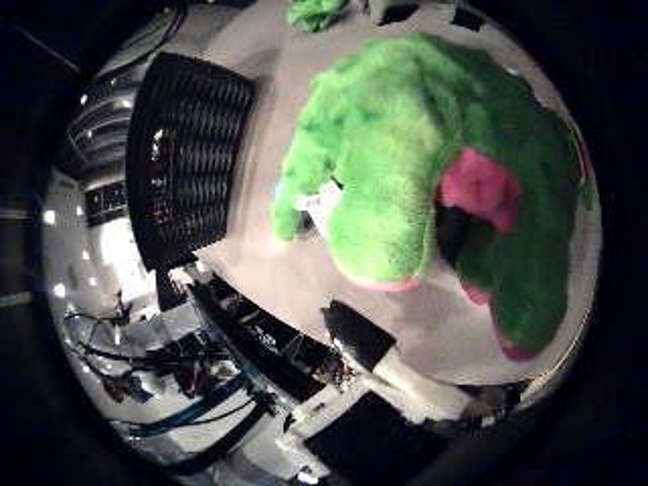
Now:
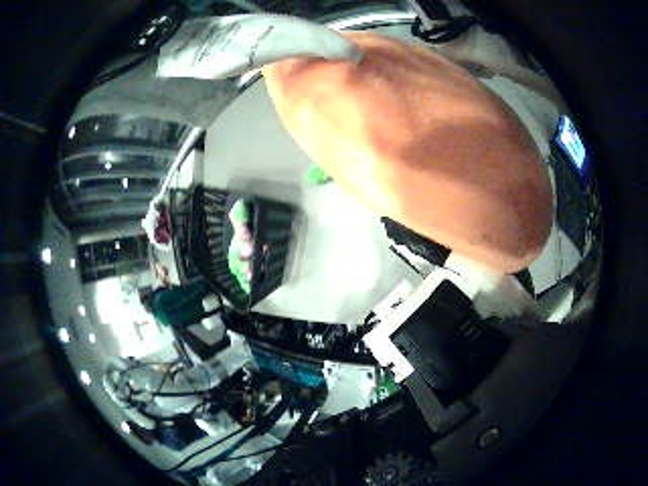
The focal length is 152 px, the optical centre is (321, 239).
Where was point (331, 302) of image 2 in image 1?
[294, 294]
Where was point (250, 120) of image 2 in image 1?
out of view
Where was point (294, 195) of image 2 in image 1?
[266, 64]
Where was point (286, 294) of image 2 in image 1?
[231, 253]
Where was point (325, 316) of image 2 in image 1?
[282, 314]
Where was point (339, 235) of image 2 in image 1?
hidden
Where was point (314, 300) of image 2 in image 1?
[267, 279]
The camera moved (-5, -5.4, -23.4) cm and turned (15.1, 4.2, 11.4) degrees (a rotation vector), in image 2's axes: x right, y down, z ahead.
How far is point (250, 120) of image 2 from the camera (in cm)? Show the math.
In image 1: out of view, so can't triangulate
Depth by eye ~ 44.7 cm
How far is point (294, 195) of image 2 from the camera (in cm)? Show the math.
In image 1: (266, 64)
Lens distortion: too large to triangulate
Depth by eye ~ 39.2 cm
